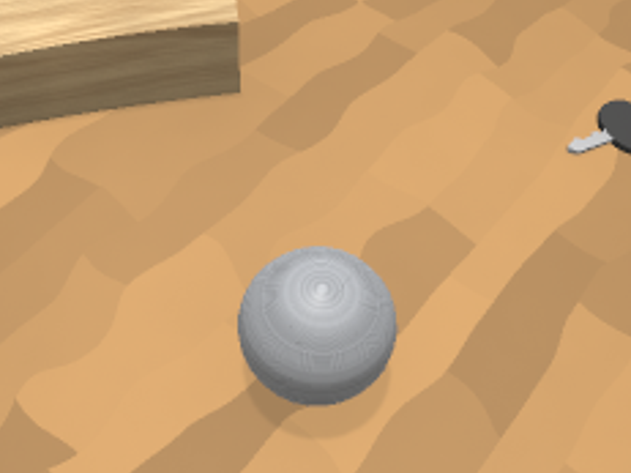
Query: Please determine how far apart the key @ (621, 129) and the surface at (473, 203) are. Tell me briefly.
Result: I'd say 8.0 centimetres.
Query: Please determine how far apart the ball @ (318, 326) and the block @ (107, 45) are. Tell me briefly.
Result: I'd say 13.0 centimetres.
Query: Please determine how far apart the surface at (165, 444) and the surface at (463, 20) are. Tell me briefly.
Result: I'd say 21.8 centimetres.
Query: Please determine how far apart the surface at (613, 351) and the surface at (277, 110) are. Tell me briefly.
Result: I'd say 14.8 centimetres.
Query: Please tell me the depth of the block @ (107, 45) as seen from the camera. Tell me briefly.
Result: Its depth is about 22.2 centimetres.
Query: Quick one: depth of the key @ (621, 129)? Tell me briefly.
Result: 25.6 centimetres.
